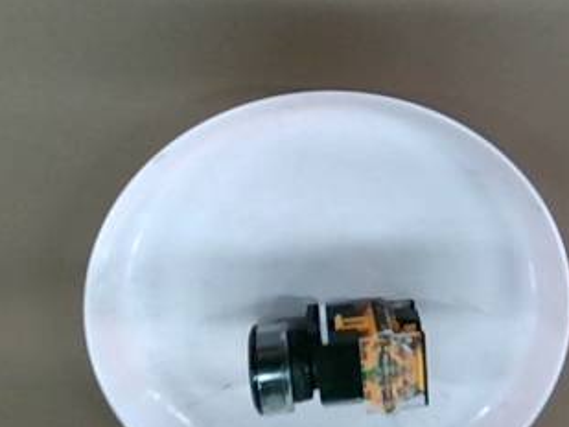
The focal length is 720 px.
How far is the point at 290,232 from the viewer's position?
28.0 cm

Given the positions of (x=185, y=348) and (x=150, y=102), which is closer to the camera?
(x=150, y=102)

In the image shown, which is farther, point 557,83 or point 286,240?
point 286,240

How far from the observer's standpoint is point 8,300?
0.300 meters

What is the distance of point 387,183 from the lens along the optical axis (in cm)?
26.9

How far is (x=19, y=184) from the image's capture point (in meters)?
0.282

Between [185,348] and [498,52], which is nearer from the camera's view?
[498,52]

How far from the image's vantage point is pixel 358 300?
288mm

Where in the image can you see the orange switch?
(339, 361)

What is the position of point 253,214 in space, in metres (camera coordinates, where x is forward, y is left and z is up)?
(0.278, 0.011, 0.000)

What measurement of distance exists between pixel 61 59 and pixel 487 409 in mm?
217

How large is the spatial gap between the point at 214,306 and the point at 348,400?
0.066 meters

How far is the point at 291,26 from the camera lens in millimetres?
253

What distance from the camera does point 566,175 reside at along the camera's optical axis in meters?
0.264

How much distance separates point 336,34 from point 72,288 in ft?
0.474

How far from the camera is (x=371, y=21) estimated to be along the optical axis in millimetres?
250

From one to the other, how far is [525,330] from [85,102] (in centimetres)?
19.1

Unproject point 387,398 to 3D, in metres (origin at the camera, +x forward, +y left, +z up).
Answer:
(0.270, -0.040, -0.070)
